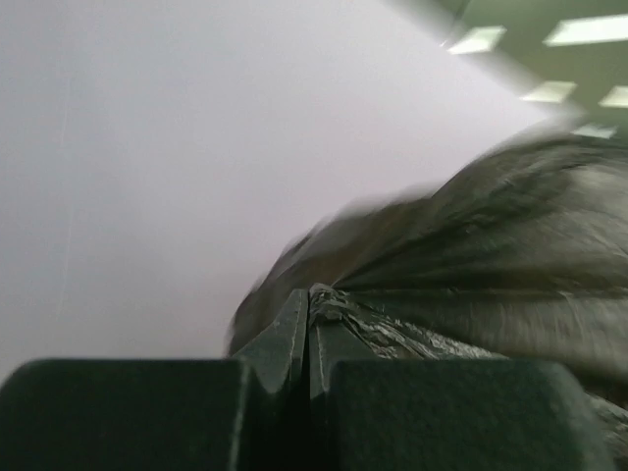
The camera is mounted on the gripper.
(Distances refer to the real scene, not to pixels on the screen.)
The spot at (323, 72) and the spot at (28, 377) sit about 72.1 cm from each other.
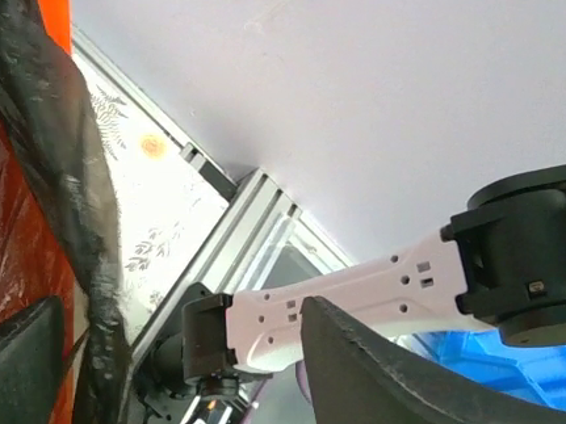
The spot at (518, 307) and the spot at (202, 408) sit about 36.6 cm from each other.
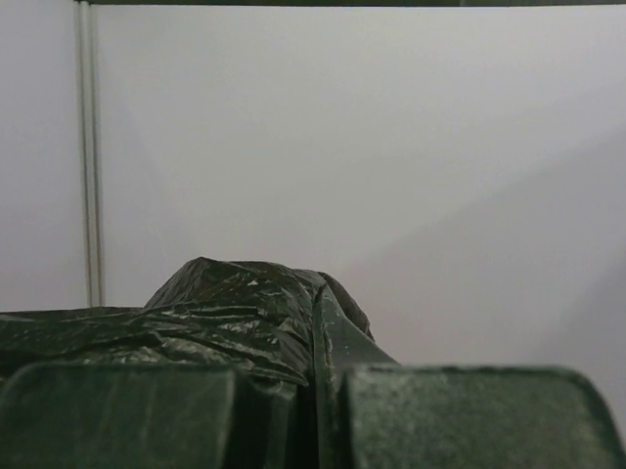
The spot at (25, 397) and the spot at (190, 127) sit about 86.2 cm from each other.
